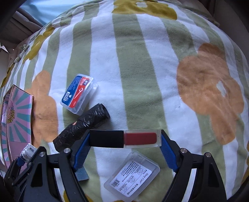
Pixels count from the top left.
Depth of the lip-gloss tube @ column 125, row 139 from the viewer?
approx. 0.100m
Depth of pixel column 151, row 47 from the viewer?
approx. 0.203m
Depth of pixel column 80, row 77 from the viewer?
approx. 0.186m
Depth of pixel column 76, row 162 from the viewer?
approx. 0.062m
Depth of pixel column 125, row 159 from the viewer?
approx. 0.155m
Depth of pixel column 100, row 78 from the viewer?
approx. 0.201m
